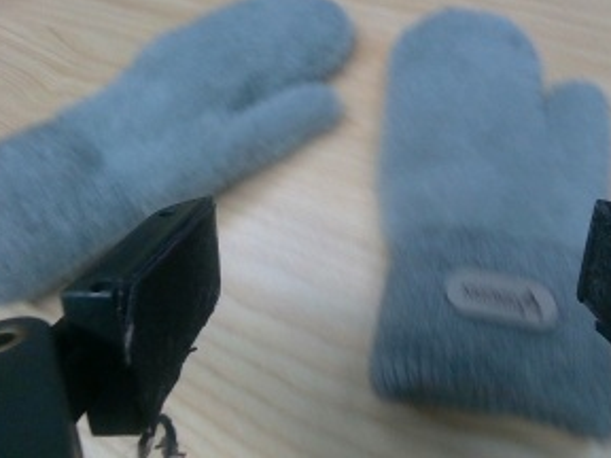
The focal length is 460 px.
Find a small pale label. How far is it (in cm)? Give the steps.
Position in the image: (499, 297)
Edge pixels: (445, 286), (557, 310)
Span in the image = √((557 - 445)² + (310 - 286)²) = 115 px
Real span ≈ 3.8 cm
Distance from the camera = focal length · real span / span in the image = 460 · 3.8 / 115 = 15.2 cm
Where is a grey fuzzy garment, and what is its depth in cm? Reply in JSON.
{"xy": [217, 102], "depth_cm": 22.3}
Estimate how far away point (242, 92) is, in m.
0.230
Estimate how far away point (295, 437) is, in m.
0.164
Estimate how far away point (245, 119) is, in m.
0.222
